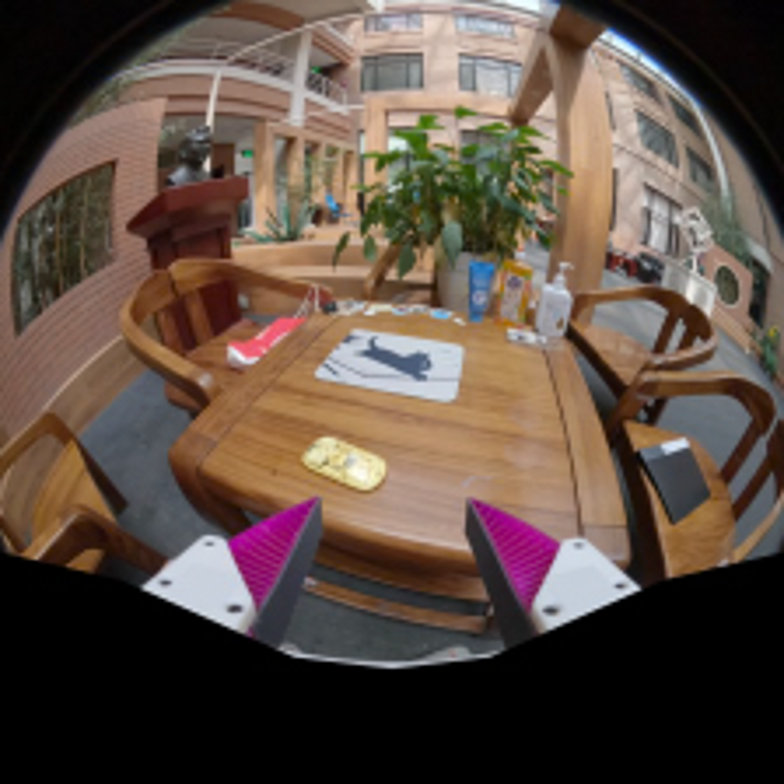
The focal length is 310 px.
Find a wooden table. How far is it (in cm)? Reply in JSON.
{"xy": [456, 449], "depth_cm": 41.5}
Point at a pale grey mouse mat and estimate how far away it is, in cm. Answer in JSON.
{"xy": [372, 376], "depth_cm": 55.6}
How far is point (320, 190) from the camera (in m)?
5.185
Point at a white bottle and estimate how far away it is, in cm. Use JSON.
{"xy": [551, 309], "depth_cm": 68.4}
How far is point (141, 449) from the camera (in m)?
1.047
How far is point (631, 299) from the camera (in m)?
1.163
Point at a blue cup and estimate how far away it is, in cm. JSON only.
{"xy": [481, 285], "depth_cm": 71.9}
